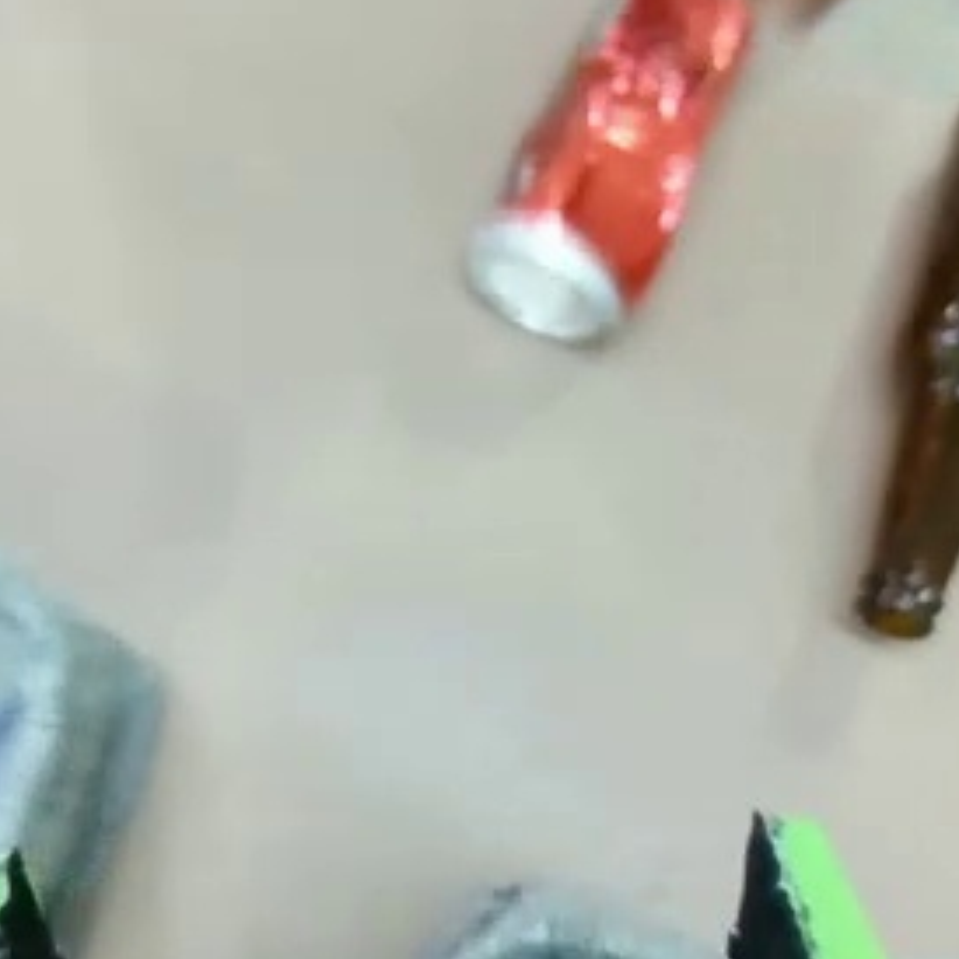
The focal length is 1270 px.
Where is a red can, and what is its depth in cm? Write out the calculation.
Position in the image: (568, 257)
Endpoints: (545, 112), (692, 186)
Apparent span = √((692 − 545)² + (186 − 112)²) = 165 px
Actual span ≈ 5.0 cm
Distance = focal length × actual span ÷ apparent span = 1270 × 5.0 ÷ 165 = 38.5 cm
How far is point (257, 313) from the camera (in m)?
0.40
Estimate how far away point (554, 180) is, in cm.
35.9
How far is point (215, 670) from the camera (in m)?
0.38
